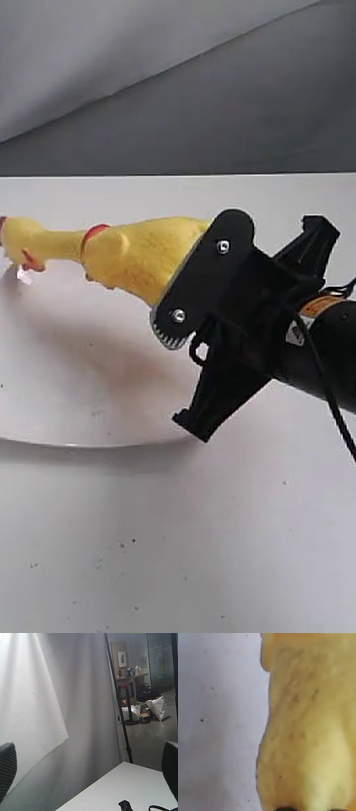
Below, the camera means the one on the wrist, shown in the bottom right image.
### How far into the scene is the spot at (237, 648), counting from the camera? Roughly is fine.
about 31 cm

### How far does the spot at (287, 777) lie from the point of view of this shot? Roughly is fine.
about 12 cm

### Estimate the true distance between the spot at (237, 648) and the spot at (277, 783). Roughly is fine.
about 20 cm

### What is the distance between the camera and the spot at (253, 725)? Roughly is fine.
about 29 cm

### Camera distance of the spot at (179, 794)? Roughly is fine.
about 24 cm

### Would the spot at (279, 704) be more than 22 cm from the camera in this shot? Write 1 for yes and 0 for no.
0

